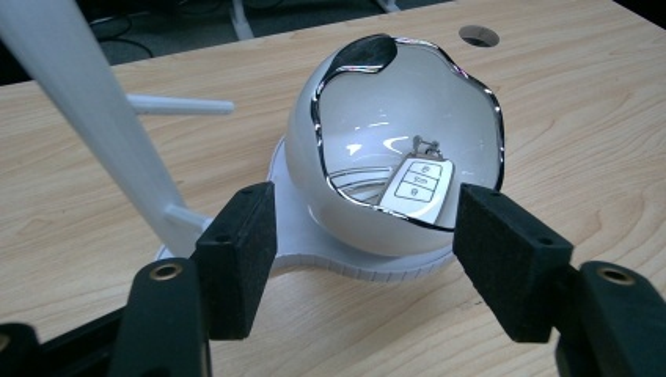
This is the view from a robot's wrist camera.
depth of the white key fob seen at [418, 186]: 22.2 cm
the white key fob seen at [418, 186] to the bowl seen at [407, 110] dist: 5.9 cm
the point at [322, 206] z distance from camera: 17.9 cm
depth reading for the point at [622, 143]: 32.3 cm
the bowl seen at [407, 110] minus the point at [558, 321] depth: 17.6 cm
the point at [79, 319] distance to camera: 20.9 cm
